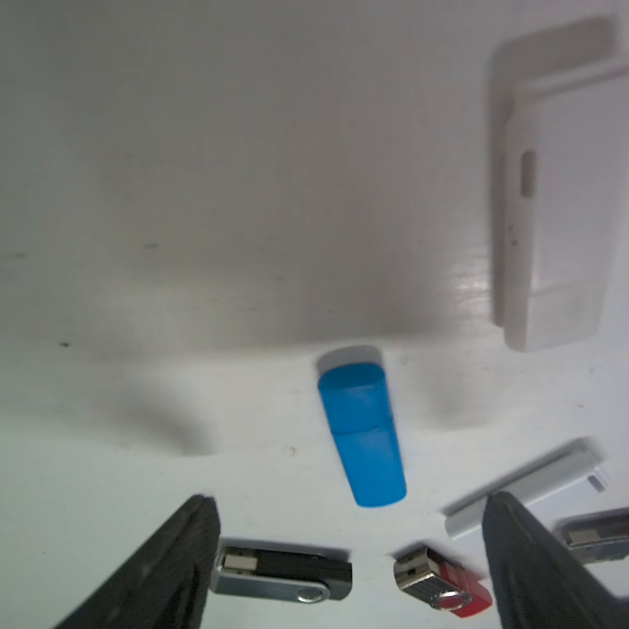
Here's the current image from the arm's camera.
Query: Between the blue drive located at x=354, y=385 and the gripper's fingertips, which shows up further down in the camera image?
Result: The gripper's fingertips
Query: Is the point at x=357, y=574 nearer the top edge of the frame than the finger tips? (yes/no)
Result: No
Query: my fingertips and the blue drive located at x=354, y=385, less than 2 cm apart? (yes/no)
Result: No
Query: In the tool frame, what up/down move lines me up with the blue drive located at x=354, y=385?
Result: 3.3 cm up
